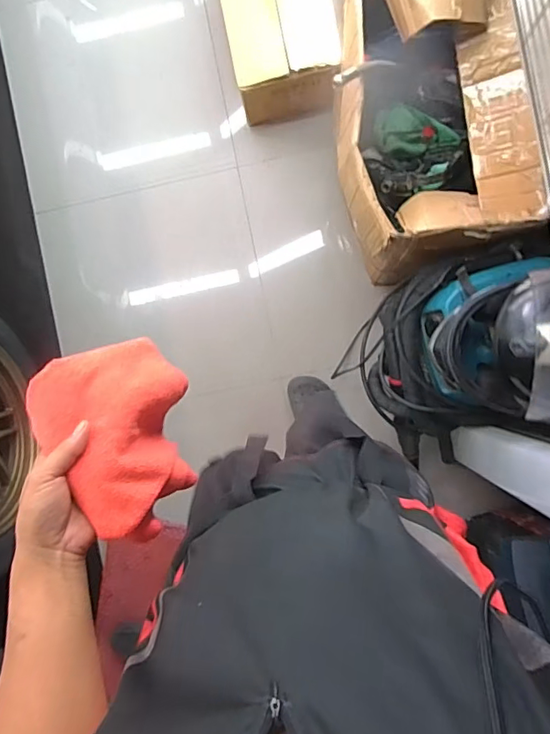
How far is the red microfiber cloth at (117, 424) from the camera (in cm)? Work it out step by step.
Edge pixels: (111, 344), (110, 540)
Physical size ≈ 21.0 cm
Size in pixels = √((111 − 110)² + (540 − 344)²) = 196 px
Focal length ≈ 490 px
Depth = focal length × physical size ÷ size in pixels = 490 × 21.0 ÷ 196 = 52.5 cm
